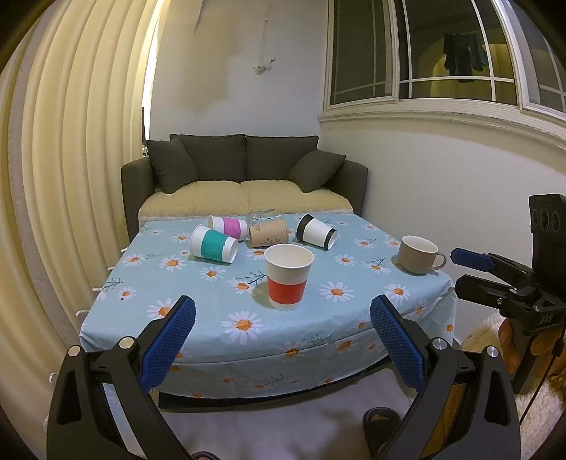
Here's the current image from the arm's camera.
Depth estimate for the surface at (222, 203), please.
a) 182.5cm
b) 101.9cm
b
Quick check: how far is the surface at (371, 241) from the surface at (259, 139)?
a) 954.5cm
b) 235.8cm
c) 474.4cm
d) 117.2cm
d
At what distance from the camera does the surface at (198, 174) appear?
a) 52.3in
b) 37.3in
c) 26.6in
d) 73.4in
a
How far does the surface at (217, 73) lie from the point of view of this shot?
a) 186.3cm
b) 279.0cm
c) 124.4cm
c
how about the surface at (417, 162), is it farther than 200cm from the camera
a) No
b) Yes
a
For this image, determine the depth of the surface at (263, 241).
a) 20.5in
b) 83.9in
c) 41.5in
a
